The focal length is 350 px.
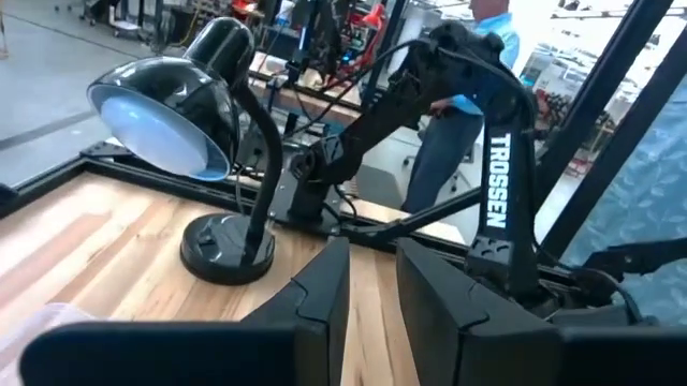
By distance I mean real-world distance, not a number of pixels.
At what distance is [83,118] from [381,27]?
229.3 centimetres

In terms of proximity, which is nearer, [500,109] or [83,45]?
[500,109]

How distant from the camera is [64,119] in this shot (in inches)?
98.07

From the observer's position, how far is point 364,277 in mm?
551

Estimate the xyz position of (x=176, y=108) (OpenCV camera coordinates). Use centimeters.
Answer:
(-13.2, -6.8, 27.0)

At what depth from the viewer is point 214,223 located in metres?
0.50

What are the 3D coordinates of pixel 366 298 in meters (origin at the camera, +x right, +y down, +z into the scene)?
(0.031, 0.151, 0.509)

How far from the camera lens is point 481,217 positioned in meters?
0.37

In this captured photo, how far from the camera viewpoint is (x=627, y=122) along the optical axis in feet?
6.61

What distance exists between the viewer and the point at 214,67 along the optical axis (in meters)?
0.33

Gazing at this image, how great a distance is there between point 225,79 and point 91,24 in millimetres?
6034

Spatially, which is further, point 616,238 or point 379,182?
point 379,182

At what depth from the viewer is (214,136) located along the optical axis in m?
0.29

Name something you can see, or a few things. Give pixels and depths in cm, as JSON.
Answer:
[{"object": "black desk lamp", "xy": [204, 118], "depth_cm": 28.8}]

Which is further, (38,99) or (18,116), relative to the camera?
(38,99)

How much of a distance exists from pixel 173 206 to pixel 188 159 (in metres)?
0.28

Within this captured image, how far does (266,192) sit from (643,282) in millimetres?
2563

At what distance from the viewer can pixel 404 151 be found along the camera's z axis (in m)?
4.18
